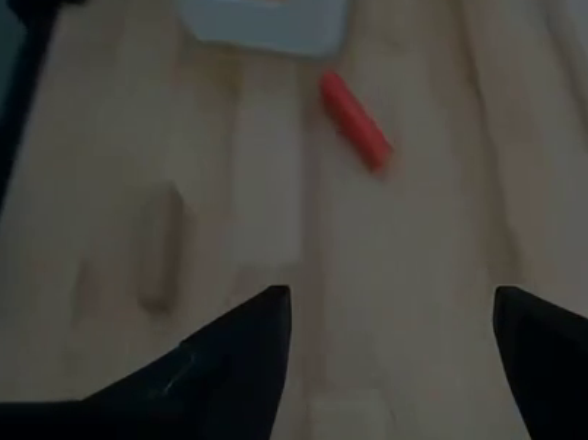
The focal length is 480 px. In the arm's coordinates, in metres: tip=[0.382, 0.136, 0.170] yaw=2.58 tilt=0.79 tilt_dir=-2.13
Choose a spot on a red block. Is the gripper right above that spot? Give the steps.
Red block: pixel (358, 118)
Going straight down, the gripper lands at: (371, 385)
Gap right in the picture ≈ -0.007 m
Gap up in the picture ≈ 0.172 m
Picture right, in the arm's axes = (cos(yaw), sin(yaw)) = (cos(2.58), sin(2.58)) = (-0.846, 0.533)
Picture up, in the arm's axes = (-sin(yaw), cos(yaw)) = (-0.533, -0.846)
Move = gap right × picture right + gap up × picture up = -0.007 × (-0.846, 0.533) + 0.172 × (-0.533, -0.846) = (-0.086, -0.149) m
New position = tip + move = (0.382, 0.136) + (-0.086, -0.149) = (0.296, -0.013) m
Distance to move = √((-0.086)² + (-0.149)²) = 0.172 m
Lined up (within 0.02 m)? 0.172 ≥ 0.02, so no
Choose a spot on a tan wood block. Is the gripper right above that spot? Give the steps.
Tan wood block: pixel (158, 249)
Going straight down, the gripper lands at: (371, 385)
Gap right in the picture ≈ -0.131 m
Gap up in the picture ≈ 0.078 m
Picture right, in the arm's axes = (cos(yaw), sin(yaw)) = (cos(2.58), sin(2.58)) = (-0.846, 0.533)
Picture up, in the arm's axes = (-sin(yaw), cos(yaw)) = (-0.533, -0.846)
Move = gap right × picture right + gap up × picture up = -0.131 × (-0.846, 0.533) + 0.078 × (-0.533, -0.846) = (0.069, -0.136) m
New position = tip + move = (0.382, 0.136) + (0.069, -0.136) = (0.451, 0.000) m
Distance to move = √(0.069² + (-0.136)²) = 0.153 m
Lined up (within 0.02 m)? 0.153 ≥ 0.02, so no
